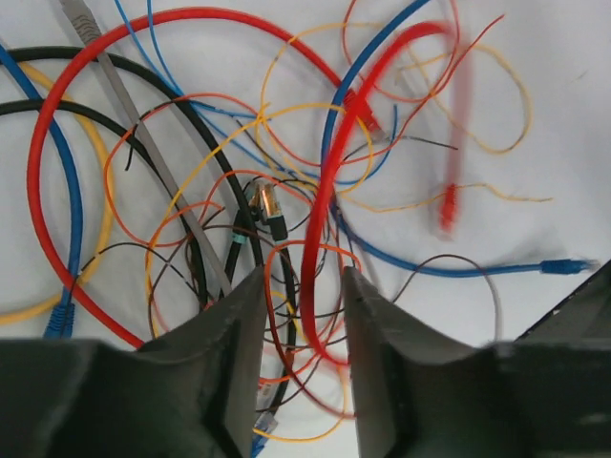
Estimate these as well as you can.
Estimate the distance between the camera and the point at 374,161. Reply in plain English. The camera is 27.7 cm from the point at 374,161.
Estimate the distance between the camera and the point at 112,390. Reply in plain English. The camera is 3.9 cm from the point at 112,390.
Estimate the distance between the camera and the point at 333,90. Reply in plain English. The camera is 26.4 cm from the point at 333,90.
Estimate the distance between the camera and the point at 275,271. Reply in plain English. The camera is 26.0 cm from the point at 275,271.
Estimate the distance between the camera and the point at 516,30. Reply in plain English. The camera is 29.8 cm from the point at 516,30.
Estimate the distance between the camera and the point at 573,125. Reply in plain English. The camera is 32.0 cm from the point at 573,125.
